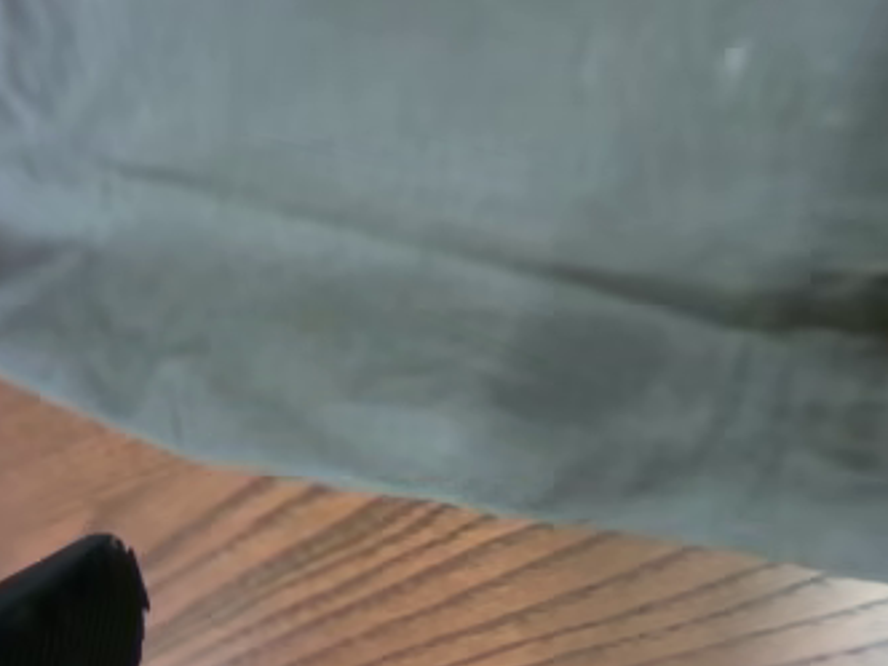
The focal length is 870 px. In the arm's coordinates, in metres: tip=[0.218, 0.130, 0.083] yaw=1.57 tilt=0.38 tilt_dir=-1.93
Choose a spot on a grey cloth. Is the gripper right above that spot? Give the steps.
Grey cloth: pixel (496, 151)
Where the gripper would land: (706, 318)
Gap right in the picture ≈ -0.048 m
Gap up in the picture ≈ 0.030 m
Picture right, in the arm's axes = (cos(yaw), sin(yaw)) = (cos(1.57), sin(1.57)) = (0.001, 1.000)
Picture up, in the arm's axes = (-sin(yaw), cos(yaw)) = (-1.000, 0.001)
Move = gap right · picture right + gap up · picture up = -0.048 · (0.001, 1.000) + 0.030 · (-1.000, 0.001) = (-0.030, -0.048) m
New position = tip + move = (0.218, 0.130) + (-0.030, -0.048) = (0.188, 0.082) m
Length of the move = √((-0.030)² + (-0.048)²) = 0.057 m
Lined up (within 0.02 m)? 0.057 ≥ 0.02, so no
